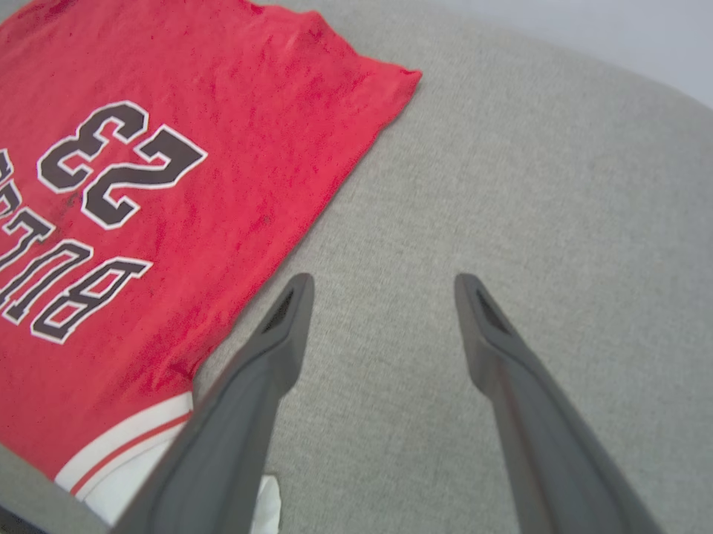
[request] I'm trying to figure out if the point at (385, 438) or the garment at (128, 185) is closer to the camera. Which?
[reply] the point at (385, 438)
[request] Range to the point at (528, 115), in cm?
[reply] 29.0 centimeters
[request] I need to know which is nearer the camera, the point at (704, 64) or the point at (122, 446).
[reply] the point at (122, 446)
[request] Depth reading at the point at (511, 297), in cm?
[reply] 23.8 centimeters
[request] Depth to the point at (3, 322), please. Answer in cm.
[reply] 23.0 centimeters
